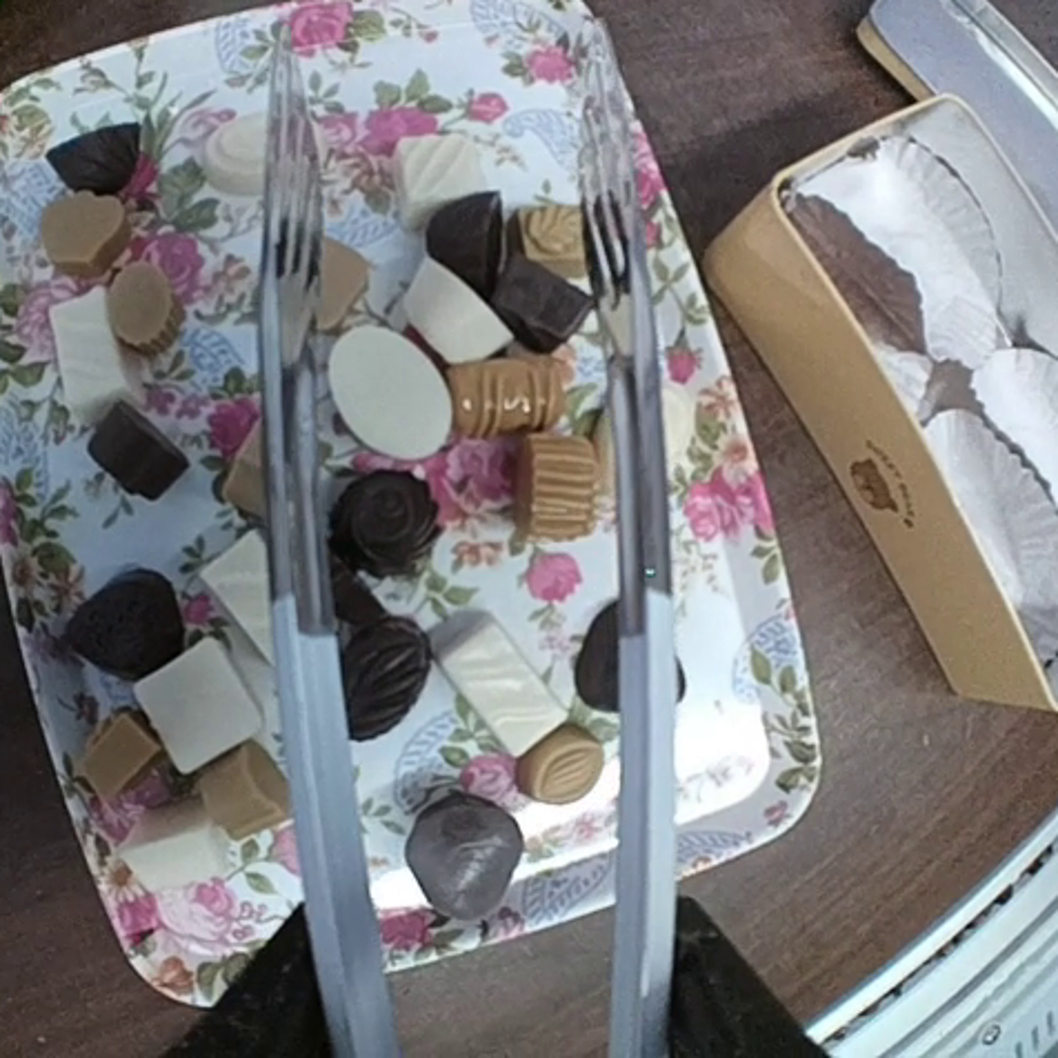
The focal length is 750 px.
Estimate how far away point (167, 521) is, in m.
0.196
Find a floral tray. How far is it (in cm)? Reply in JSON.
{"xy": [476, 63], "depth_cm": 21.8}
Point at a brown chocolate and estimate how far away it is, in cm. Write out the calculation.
Pixel: (501, 396)
Edge pixels: (451, 403), (563, 389)
Apparent size = √((563 - 451)² + (403 - 389)²) = 113 px
Physical size ≈ 3.0 cm
Distance from the camera = focal length · physical size / apparent size = 750 · 3.0 / 113 = 19.9 cm
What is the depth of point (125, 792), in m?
0.177
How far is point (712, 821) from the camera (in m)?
0.211
